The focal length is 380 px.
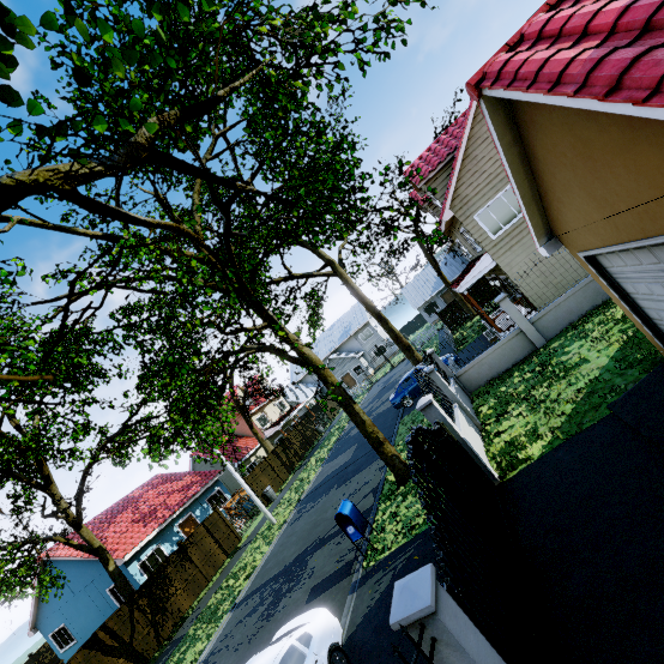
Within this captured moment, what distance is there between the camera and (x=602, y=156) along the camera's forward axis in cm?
467

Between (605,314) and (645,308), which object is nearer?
(645,308)

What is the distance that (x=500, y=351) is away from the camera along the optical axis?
14.7 metres

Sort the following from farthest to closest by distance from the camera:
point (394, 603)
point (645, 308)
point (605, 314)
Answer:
point (605, 314)
point (645, 308)
point (394, 603)

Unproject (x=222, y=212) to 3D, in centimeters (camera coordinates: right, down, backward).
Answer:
(-248, -266, -871)

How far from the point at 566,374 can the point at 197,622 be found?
16.5 m

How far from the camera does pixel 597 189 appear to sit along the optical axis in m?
5.31

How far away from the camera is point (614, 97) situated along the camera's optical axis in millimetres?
3342

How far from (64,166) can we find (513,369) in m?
14.5

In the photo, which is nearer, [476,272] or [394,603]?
[394,603]

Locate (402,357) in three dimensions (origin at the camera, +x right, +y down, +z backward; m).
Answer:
(8.33, 3.20, -46.00)

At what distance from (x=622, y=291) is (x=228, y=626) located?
15.2m

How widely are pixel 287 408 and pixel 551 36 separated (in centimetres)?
4285

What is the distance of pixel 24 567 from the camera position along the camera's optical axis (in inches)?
525

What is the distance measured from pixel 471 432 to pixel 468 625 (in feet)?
25.8

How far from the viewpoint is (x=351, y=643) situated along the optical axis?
7.51 metres

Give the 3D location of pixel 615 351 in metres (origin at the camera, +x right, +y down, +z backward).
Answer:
(7.18, 0.53, -9.93)

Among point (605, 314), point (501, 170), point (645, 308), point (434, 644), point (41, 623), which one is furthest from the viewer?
point (41, 623)

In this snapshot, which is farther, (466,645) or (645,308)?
(645,308)

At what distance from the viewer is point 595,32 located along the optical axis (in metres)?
4.00

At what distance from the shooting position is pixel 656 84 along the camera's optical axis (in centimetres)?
304

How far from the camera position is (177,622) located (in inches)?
651

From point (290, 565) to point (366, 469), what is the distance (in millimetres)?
5360
